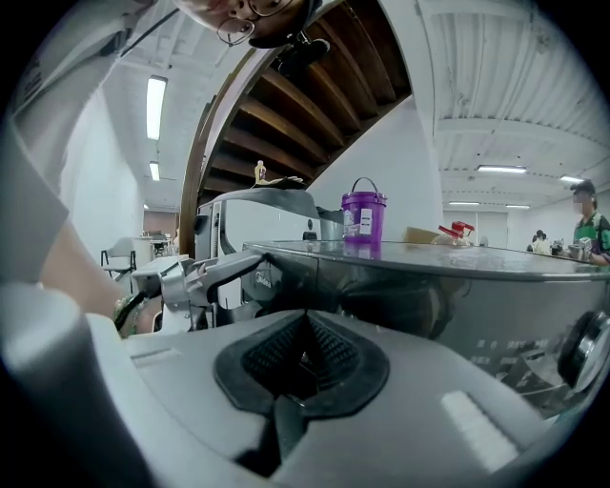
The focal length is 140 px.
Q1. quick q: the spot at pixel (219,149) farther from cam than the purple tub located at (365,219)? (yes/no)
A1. yes

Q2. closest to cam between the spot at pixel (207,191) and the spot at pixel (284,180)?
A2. the spot at pixel (284,180)

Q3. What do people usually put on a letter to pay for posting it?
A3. A postage stamp

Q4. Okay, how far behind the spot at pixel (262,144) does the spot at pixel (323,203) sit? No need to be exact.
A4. 58 cm

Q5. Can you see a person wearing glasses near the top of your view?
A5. Yes, you can.

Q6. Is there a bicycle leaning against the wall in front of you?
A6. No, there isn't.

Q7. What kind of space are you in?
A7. You are in an indoor room with white walls, strip ceiling lights and a wooden staircase.

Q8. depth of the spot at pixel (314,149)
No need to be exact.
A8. 144 cm

